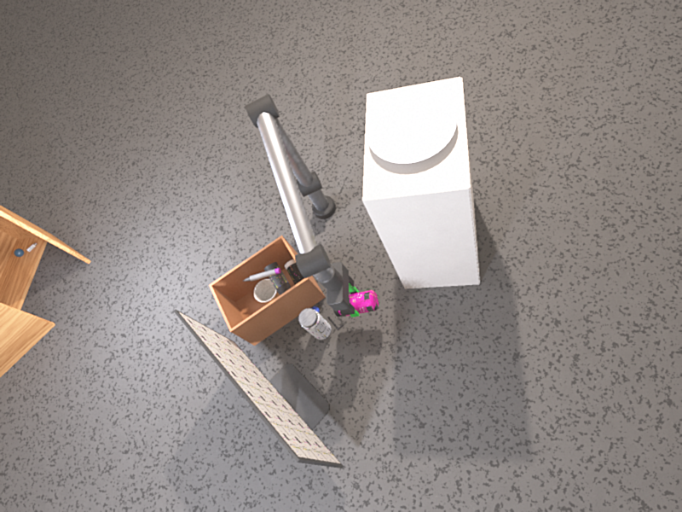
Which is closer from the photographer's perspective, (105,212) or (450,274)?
(450,274)

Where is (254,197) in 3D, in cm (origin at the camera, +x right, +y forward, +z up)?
(-35.5, 193.1, 24.0)

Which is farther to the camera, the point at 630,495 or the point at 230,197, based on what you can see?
the point at 230,197

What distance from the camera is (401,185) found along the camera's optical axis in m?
1.07

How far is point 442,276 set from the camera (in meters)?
1.46

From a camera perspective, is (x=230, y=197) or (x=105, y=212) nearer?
(x=230, y=197)

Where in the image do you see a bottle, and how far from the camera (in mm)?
(278, 279), 1582 mm

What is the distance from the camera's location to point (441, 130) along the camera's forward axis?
109.9 cm

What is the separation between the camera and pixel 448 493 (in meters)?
1.27

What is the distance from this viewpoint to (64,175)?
2365 mm

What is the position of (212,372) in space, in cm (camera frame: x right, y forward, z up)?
(-44.8, 164.2, -40.6)

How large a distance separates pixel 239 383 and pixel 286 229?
775 millimetres

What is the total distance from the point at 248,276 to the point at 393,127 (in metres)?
0.79

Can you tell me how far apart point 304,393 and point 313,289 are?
0.33 meters

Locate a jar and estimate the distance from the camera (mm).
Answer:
[314,323], 1458 mm

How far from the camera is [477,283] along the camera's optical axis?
4.896 feet

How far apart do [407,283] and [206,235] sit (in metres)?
0.87

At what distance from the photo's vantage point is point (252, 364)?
58.77 inches

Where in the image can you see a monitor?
(270, 398)

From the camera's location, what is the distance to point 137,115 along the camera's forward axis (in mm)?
2398
